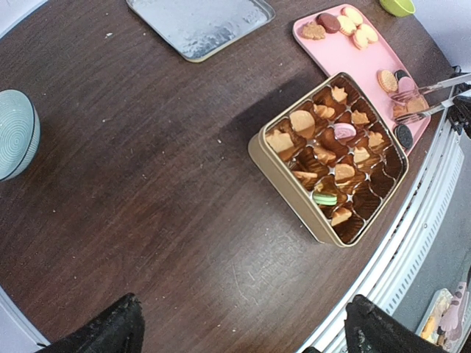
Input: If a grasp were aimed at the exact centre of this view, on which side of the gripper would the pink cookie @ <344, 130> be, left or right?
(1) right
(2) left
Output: 1
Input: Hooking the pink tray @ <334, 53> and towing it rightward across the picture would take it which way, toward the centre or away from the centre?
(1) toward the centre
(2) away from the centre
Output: 2
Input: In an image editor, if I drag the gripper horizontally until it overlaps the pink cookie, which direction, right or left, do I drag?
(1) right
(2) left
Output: 1
